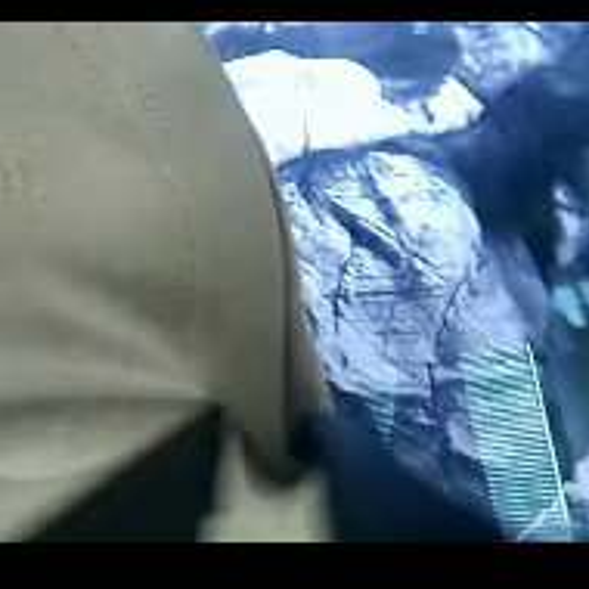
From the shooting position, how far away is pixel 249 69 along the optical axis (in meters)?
0.159

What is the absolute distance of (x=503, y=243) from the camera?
182 millimetres

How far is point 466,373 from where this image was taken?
21.0 centimetres

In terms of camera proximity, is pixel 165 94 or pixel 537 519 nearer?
pixel 165 94

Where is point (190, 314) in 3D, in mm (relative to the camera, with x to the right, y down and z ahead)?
(-27, 5, 186)

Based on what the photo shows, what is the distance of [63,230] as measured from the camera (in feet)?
0.567

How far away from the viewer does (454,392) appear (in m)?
0.214

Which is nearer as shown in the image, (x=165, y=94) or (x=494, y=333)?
(x=165, y=94)

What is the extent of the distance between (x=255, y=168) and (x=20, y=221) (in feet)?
0.195

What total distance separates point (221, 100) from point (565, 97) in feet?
0.244

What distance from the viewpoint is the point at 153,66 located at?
151 mm

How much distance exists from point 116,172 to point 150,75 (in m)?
0.025

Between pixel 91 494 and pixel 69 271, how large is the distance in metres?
0.084

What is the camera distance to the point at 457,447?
9.02 inches

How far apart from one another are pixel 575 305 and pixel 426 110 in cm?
6.9

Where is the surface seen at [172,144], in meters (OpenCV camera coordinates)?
(-0.028, -0.034, 0.161)

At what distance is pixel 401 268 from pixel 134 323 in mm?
72

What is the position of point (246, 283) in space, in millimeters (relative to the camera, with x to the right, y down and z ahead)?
(-12, -3, 180)

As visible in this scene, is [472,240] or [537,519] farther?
[537,519]

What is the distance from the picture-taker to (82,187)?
167 millimetres

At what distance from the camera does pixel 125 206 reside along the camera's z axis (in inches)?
6.67
